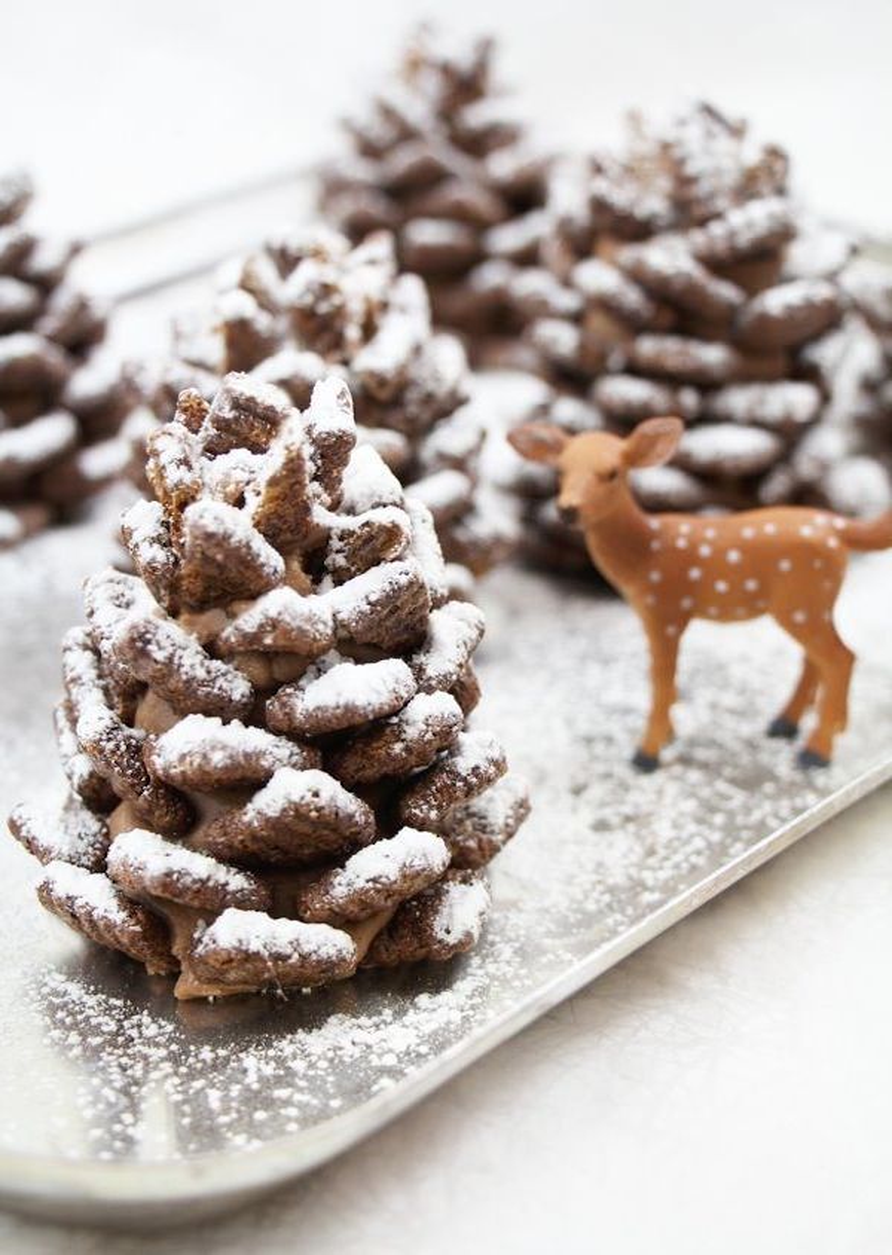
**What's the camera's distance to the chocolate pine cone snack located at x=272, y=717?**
Roughly 288 mm from the viewpoint.

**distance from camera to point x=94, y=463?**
About 413 mm.

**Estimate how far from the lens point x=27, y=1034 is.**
293 mm from the camera.

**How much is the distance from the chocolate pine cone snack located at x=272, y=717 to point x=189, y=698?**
It comes to 10 mm.

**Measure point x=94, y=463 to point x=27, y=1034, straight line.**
Around 142 mm.

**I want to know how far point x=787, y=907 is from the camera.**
Maybe 324 mm.

